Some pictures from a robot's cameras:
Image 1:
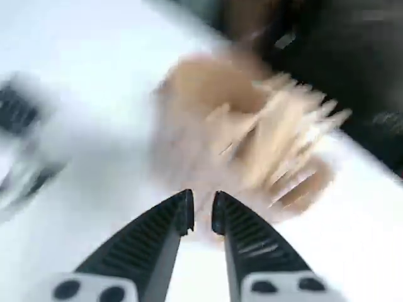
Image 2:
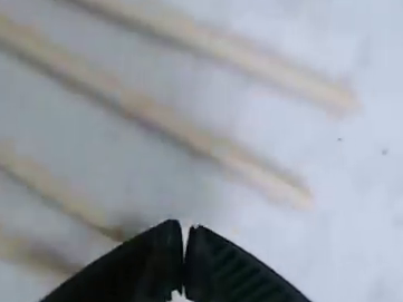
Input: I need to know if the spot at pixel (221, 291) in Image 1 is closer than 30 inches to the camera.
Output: yes
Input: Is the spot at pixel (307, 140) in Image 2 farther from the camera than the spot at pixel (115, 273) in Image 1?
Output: yes
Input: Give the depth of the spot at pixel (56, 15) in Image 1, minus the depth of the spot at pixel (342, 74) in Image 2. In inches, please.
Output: 13.0
